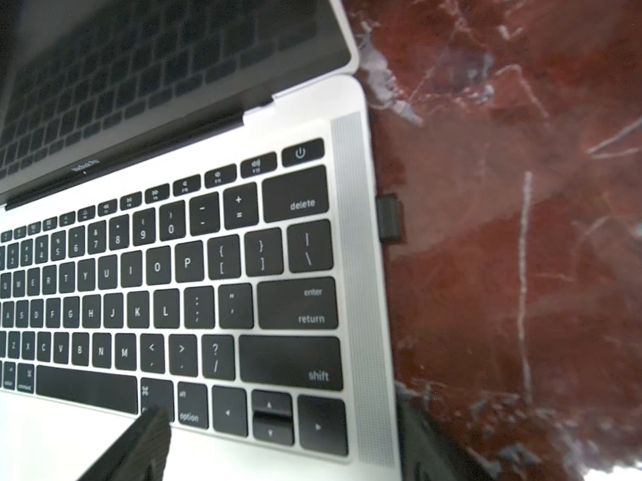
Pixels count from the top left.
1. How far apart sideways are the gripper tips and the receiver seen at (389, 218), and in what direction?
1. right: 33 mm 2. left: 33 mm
1
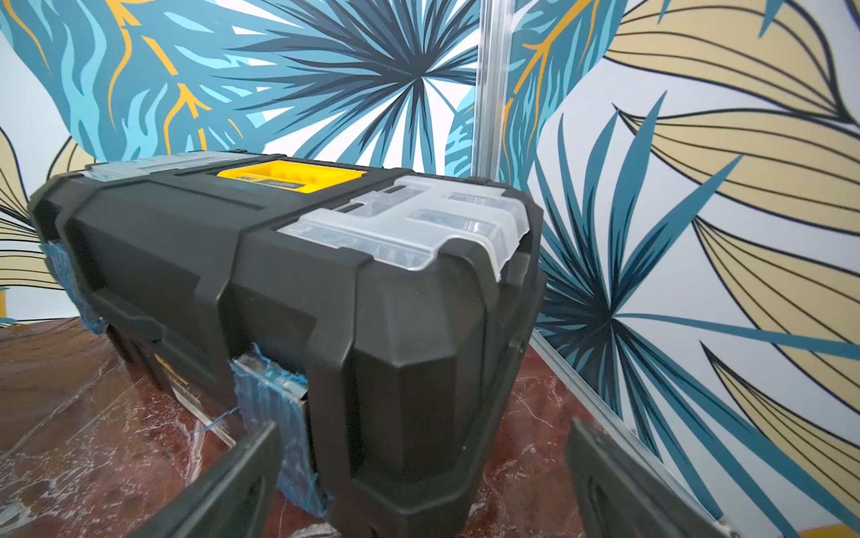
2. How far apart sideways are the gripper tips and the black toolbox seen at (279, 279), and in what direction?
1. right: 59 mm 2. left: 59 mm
2
